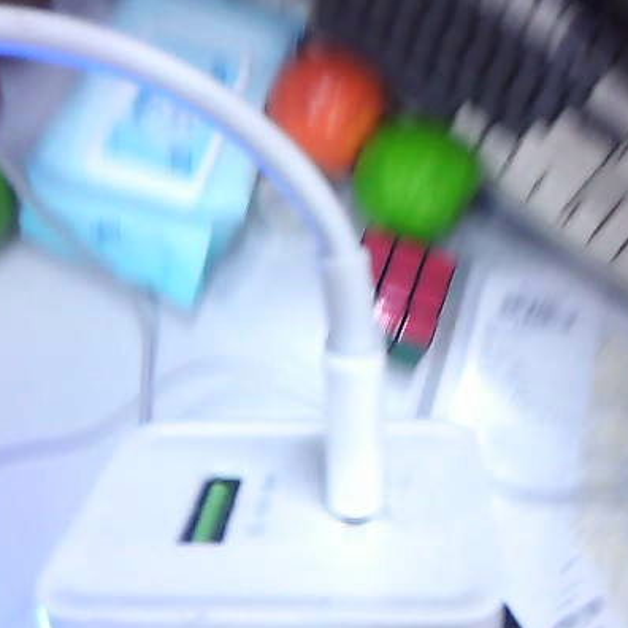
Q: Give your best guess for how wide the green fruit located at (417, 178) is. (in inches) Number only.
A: 2.7
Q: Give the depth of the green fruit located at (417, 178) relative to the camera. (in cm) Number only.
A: 42.1
